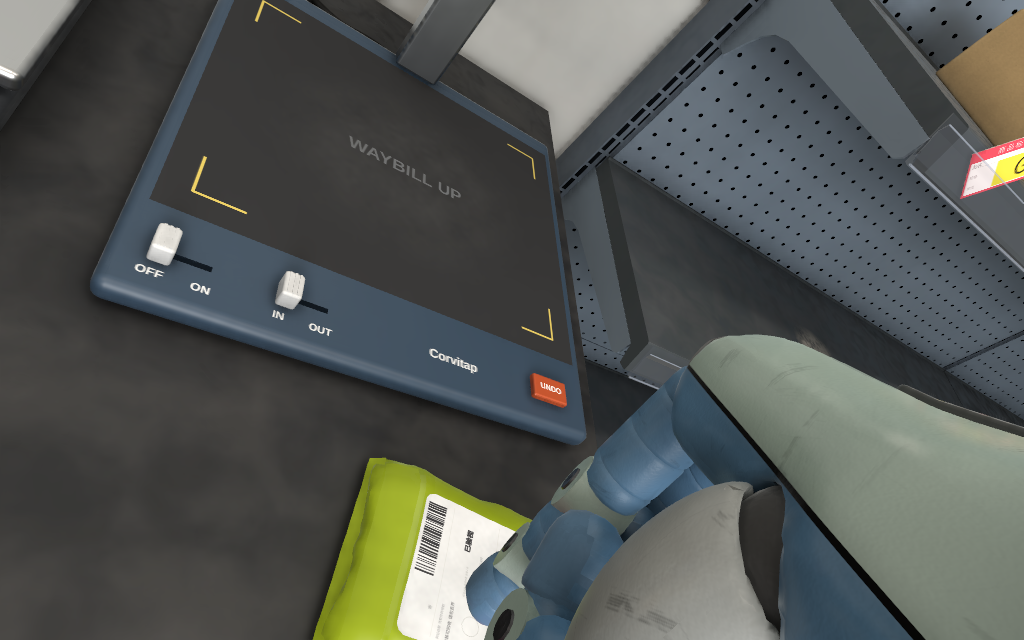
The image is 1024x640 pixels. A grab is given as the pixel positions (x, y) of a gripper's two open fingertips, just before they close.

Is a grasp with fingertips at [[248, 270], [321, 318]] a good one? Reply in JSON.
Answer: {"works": true}

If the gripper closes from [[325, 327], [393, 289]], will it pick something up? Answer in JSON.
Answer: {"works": false, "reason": "misses"}

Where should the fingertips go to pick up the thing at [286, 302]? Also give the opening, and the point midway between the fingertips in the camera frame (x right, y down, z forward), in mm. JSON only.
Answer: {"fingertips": [[258, 283], [313, 304]], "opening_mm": 34, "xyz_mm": [-135, -15, 384]}

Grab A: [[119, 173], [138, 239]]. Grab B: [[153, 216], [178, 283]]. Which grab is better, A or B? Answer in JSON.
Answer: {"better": "B", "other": "finger_hits_object"}

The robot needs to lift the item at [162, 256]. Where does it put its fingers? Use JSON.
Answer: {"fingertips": [[128, 234], [195, 261]]}

